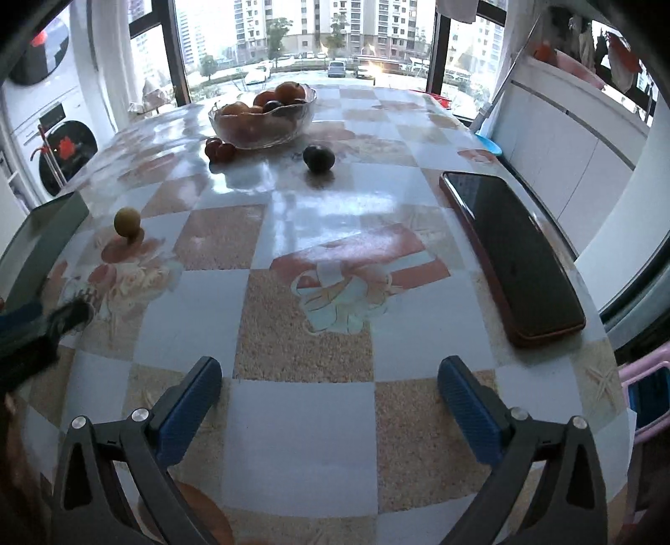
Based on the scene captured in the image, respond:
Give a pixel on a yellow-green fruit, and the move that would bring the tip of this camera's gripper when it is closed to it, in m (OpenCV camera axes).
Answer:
[127,221], offset (-0.164, -0.089, 0.027)

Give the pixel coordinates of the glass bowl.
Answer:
[263,122]

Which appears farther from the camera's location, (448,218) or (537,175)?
(537,175)

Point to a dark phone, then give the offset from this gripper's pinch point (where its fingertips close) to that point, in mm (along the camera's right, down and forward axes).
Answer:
(510, 251), offset (123, -61, 13)

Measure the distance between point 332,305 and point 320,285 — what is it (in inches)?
0.56

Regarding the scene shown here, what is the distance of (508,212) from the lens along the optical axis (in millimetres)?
165

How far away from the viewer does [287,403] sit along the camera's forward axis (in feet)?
0.34

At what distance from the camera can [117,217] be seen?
15.3 cm

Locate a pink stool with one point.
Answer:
(645, 390)

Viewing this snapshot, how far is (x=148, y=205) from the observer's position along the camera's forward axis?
0.641ft

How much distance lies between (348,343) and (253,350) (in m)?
0.05

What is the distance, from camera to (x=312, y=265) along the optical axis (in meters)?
0.15

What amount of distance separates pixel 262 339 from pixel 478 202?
18.3cm

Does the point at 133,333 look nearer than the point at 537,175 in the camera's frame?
Yes

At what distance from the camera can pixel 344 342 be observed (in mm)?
122

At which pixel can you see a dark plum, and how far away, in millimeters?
[319, 158], 193 millimeters

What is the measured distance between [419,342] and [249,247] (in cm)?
11.5

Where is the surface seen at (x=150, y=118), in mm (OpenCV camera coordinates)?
(-452, -429, 432)

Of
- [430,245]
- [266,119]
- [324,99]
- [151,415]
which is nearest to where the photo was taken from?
[151,415]

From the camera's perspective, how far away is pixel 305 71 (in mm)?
2404

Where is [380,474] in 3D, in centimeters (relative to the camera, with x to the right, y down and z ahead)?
(2.2, 7.9, 8.6)

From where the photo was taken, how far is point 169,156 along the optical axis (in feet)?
0.85
